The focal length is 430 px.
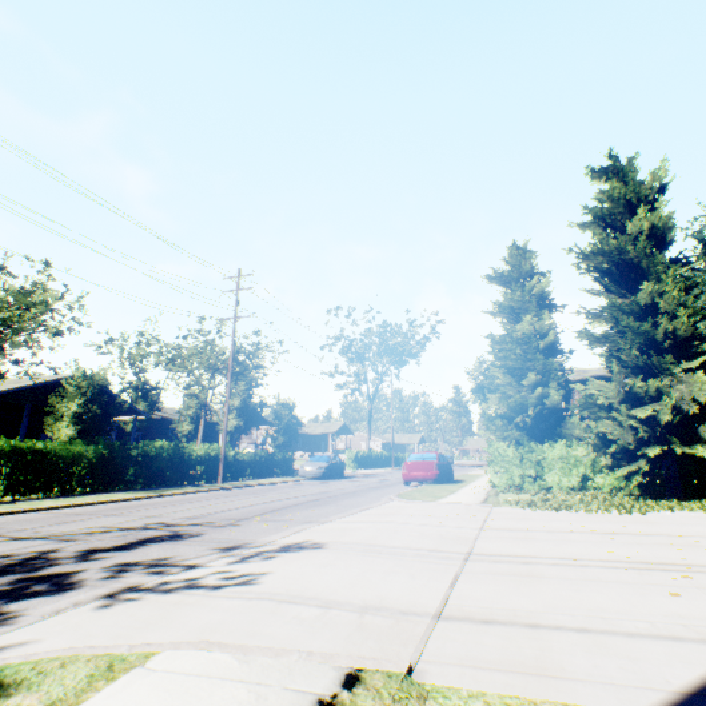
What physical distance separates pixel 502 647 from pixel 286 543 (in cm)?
458

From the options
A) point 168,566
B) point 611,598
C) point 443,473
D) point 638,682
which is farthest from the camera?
point 443,473

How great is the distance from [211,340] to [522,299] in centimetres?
1981

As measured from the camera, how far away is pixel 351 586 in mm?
4741

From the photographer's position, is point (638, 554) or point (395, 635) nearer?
point (395, 635)

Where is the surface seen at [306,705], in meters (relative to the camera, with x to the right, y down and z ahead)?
(-0.24, 1.91, 2.44)

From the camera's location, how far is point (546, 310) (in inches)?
772

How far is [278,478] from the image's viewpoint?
28765mm

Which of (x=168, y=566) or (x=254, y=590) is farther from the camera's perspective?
(x=168, y=566)

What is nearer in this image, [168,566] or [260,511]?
[168,566]

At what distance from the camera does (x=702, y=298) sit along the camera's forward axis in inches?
2456

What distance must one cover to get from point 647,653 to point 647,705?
2.56 ft

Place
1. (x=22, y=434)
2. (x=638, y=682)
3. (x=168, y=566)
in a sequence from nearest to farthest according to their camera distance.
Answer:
(x=638, y=682) < (x=168, y=566) < (x=22, y=434)

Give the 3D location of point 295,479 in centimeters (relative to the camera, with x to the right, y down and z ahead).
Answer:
(-341, 776, 2695)

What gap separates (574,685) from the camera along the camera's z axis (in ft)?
8.80

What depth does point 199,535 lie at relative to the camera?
8250mm

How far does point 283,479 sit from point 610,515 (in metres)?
20.3

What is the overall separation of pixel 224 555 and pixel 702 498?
13891mm

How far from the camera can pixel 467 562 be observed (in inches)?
229

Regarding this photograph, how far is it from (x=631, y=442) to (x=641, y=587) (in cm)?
1004

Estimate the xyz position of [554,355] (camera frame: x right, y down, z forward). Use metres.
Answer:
(9.92, 0.12, 20.31)

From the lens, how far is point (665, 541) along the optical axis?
688 cm

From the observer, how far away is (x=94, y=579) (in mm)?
5339
